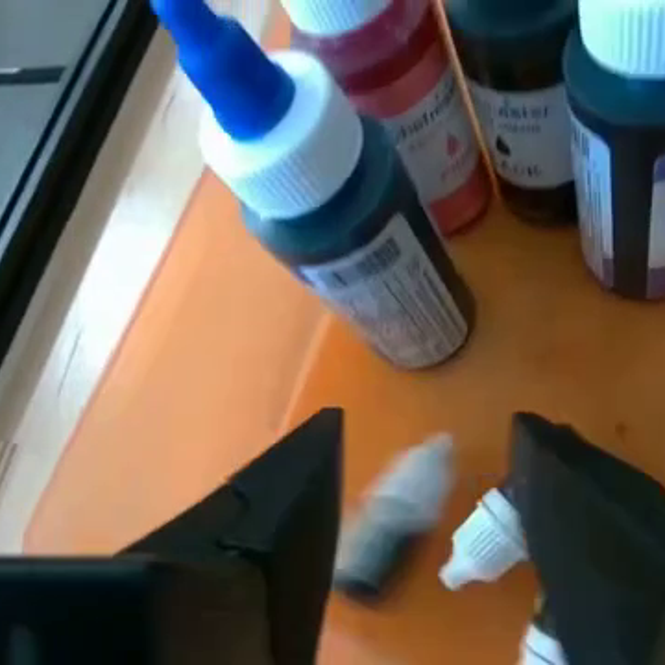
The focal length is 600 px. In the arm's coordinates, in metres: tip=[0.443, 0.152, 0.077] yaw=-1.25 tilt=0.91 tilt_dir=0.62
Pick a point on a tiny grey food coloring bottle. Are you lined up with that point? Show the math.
Tiny grey food coloring bottle: at (398, 508)
Spot straight below the gripper: (485, 492)
Offset right in the picture ≈ -0.024 m
Offset up in the picture ≈ 0.000 m
Picture right, in the arm's axes = (cos(yaw), sin(yaw)) = (cos(-1.25), sin(-1.25)) = (0.315, -0.949)
Picture up, in the arm's axes = (-sin(yaw), cos(yaw)) = (0.949, 0.315)
Move = offset right · picture right + offset up · picture up = -0.024 · (0.315, -0.949) + 0.000 · (0.949, 0.315) = (-0.008, 0.023) m
Target = tip + move = (0.443, 0.152) + (-0.008, 0.023) = (0.435, 0.175) m
Distance to move = √((-0.008)² + 0.023²) = 0.024 m
Lined up (within 0.02 m)? 0.024 ≥ 0.02, so no
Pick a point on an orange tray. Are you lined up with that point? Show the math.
Orange tray: at (187, 294)
Spot straight below the gripper: (485, 492)
Offset right in the picture ≈ -0.108 m
Offset up in the picture ≈ 0.087 m
Picture right, in the arm's axes = (cos(yaw), sin(yaw)) = (cos(-1.25), sin(-1.25)) = (0.315, -0.949)
Picture up, in the arm's axes = (-sin(yaw), cos(yaw)) = (0.949, 0.315)
Move = offset right · picture right + offset up · picture up = -0.108 · (0.315, -0.949) + 0.087 · (0.949, 0.315) = (0.049, 0.130) m
Target = tip + move = (0.443, 0.152) + (0.049, 0.130) = (0.492, 0.282) m
Distance to move = √(0.049² + 0.130²) = 0.139 m
Lined up (within 0.02 m)? 0.139 ≥ 0.02, so no
